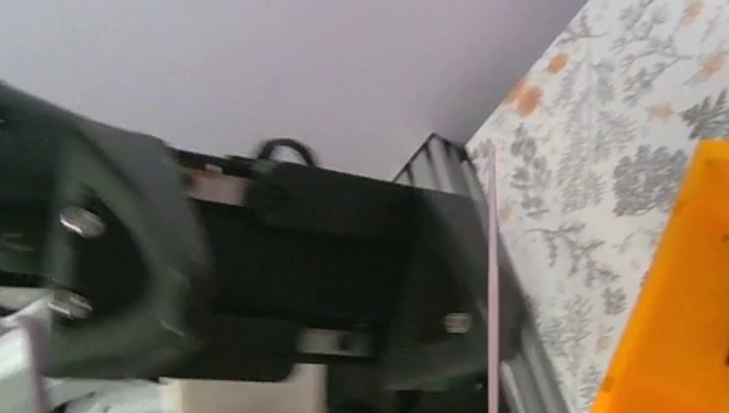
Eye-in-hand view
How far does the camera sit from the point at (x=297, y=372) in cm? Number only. 22.5
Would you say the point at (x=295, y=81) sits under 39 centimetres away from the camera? No
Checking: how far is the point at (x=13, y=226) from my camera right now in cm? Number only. 27.1
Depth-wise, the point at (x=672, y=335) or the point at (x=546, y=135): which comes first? point at (x=672, y=335)
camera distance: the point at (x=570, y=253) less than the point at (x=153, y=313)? No
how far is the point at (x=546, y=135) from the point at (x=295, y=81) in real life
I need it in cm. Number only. 23.7
